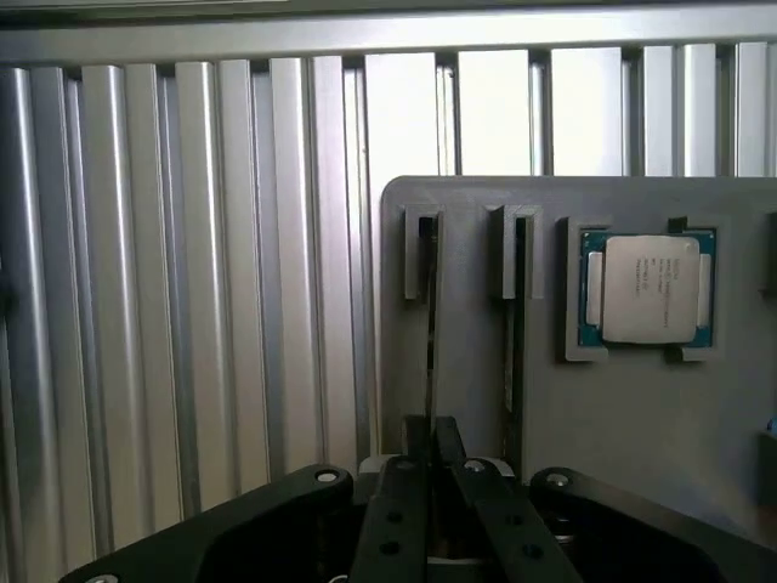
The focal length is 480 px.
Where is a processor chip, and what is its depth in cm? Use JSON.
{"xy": [651, 270], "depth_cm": 18.3}
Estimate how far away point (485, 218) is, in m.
0.196
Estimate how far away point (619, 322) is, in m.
0.184
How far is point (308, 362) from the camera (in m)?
0.209
